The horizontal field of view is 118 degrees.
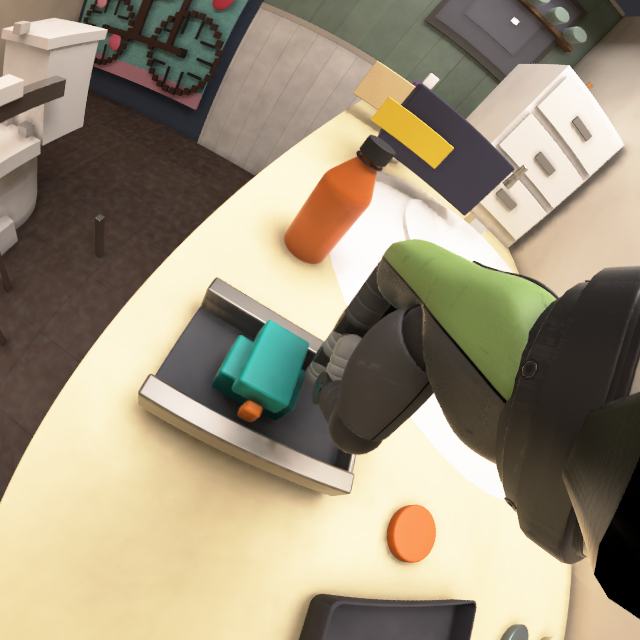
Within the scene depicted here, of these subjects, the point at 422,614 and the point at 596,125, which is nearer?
the point at 422,614

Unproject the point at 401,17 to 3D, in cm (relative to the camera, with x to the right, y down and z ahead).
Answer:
(42.9, -159.4, 104.5)

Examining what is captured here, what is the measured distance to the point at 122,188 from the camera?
1.321m

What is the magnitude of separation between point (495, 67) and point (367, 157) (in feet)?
5.637

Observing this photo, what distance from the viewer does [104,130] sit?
4.752ft

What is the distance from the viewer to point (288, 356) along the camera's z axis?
0.177 metres

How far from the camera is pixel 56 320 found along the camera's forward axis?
0.866 metres

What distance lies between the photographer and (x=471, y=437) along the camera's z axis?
62 millimetres

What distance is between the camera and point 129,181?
1.368m

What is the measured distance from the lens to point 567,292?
0.050m

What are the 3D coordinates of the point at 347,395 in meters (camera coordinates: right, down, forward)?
(0.009, 0.025, 0.101)

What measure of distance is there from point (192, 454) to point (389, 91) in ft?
3.158

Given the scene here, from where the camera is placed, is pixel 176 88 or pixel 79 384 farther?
pixel 176 88

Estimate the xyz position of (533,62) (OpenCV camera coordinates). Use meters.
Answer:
(1.139, -1.374, 0.967)

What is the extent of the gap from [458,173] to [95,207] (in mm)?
1546

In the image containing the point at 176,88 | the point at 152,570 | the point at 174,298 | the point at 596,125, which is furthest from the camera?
the point at 176,88

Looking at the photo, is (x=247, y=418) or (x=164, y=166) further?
(x=164, y=166)

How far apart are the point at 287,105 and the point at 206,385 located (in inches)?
76.00

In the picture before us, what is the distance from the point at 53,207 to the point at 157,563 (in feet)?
5.408

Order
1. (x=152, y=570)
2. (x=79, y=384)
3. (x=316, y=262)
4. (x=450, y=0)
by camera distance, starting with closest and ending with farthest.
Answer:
(x=152, y=570) < (x=79, y=384) < (x=316, y=262) < (x=450, y=0)

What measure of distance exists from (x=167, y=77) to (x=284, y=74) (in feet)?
2.688

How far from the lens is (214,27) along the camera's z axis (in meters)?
1.160

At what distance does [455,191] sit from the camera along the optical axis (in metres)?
0.499
